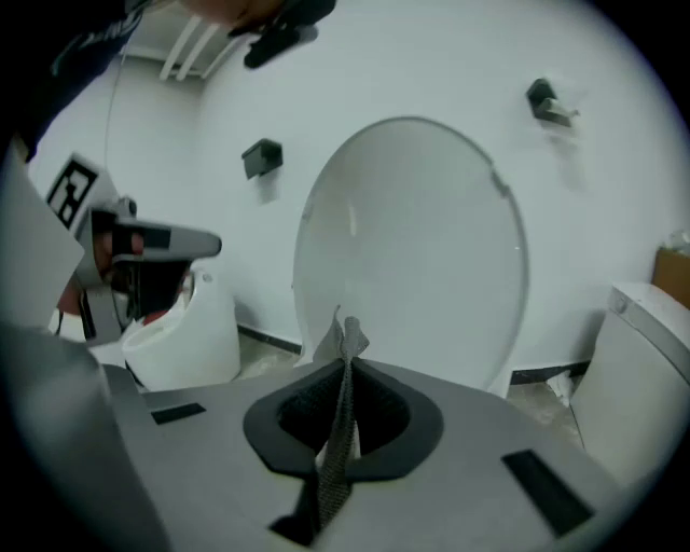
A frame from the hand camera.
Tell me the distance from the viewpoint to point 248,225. 82.9 cm
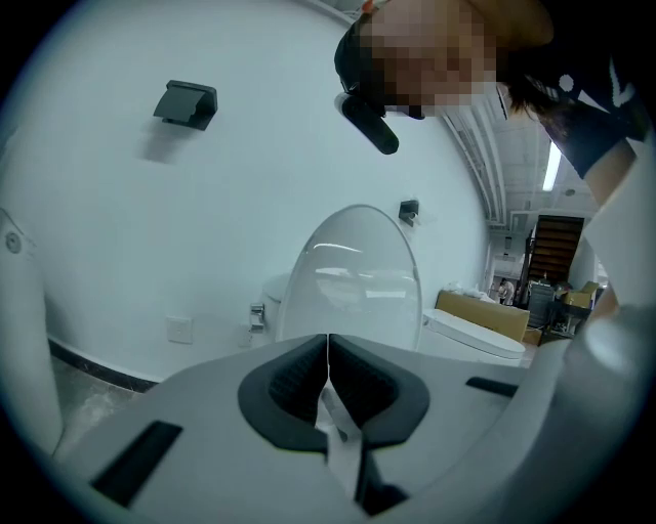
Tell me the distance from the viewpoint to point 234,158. 41.7 cm
